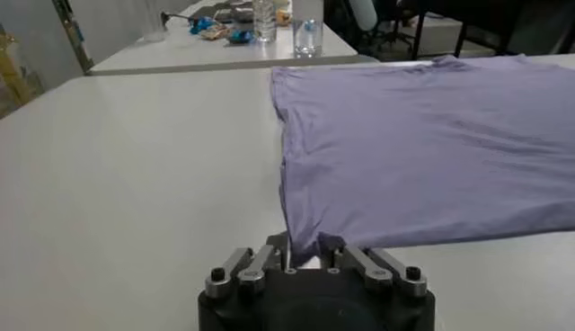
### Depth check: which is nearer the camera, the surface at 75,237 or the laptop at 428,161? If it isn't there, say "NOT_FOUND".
NOT_FOUND

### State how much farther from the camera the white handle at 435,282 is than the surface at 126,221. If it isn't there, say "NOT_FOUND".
NOT_FOUND

### Where in the image do you see the fabric, and how far from the camera (in inches)? If it isn't there, say "NOT_FOUND".
421,144, 13.1 inches

